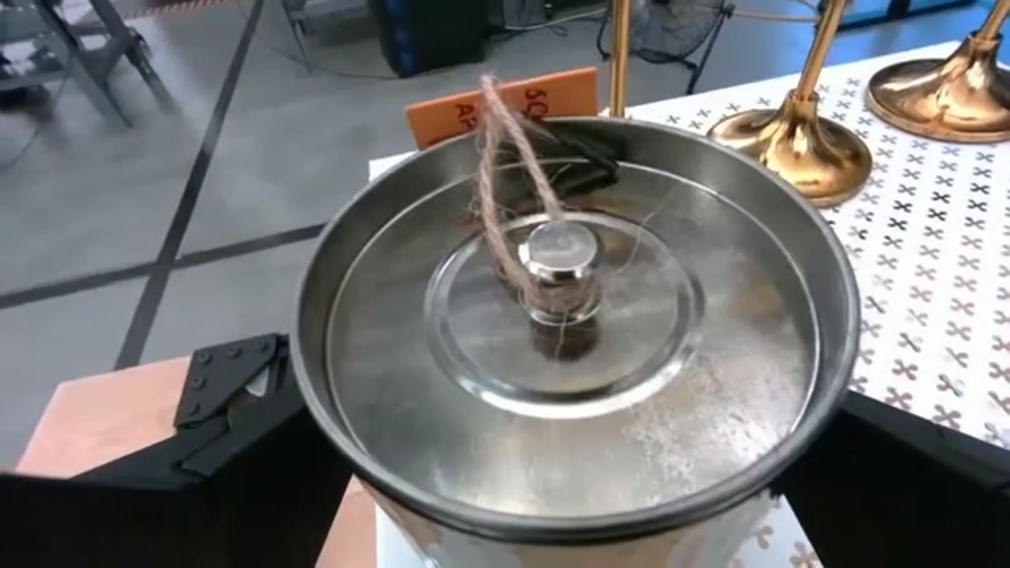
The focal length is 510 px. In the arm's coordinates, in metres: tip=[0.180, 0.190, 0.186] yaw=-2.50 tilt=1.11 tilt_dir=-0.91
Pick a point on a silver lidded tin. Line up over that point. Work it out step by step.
Silver lidded tin: at (570, 330)
Spot straight below the gripper: (556, 378)
Gap right in the picture ≈ 0.002 m
Gap up in the picture ≈ -0.003 m
Picture right, in the arm's axes = (cos(yaw), sin(yaw)) = (cos(-2.50), sin(-2.50)) = (-0.801, -0.598)
Picture up, in the arm's axes = (-sin(yaw), cos(yaw)) = (0.598, -0.801)
Move = gap right × picture right + gap up × picture up = 0.002 × (-0.801, -0.598) + (-0.003) × (0.598, -0.801) = (-0.003, 0.001) m
New position = tip + move = (0.180, 0.190) + (-0.003, 0.001) = (0.177, 0.191) m
Distance to move = √((-0.003)² + 0.001²) = 0.003 m
Lined up before the move (within 0.02 m)? 0.003 < 0.02, so yes
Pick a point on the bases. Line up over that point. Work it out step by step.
Bases: at (797, 150)
Spot straight below the gripper: (556, 378)
Gap right in the picture ≈ 0.104 m
Gap up in the picture ≈ 0.119 m
Picture right, in the arm's axes = (cos(yaw), sin(yaw)) = (cos(-2.50), sin(-2.50)) = (-0.801, -0.598)
Picture up, in the arm's axes = (-sin(yaw), cos(yaw)) = (0.598, -0.801)
Move = gap right × picture right + gap up × picture up = 0.104 × (-0.801, -0.598) + 0.119 × (0.598, -0.801) = (-0.012, -0.158) m
New position = tip + move = (0.180, 0.190) + (-0.012, -0.158) = (0.168, 0.032) m
Distance to move = √((-0.012)² + (-0.158)²) = 0.158 m
Lined up before the move (within 0.02 m)? 0.158 ≥ 0.02, so no
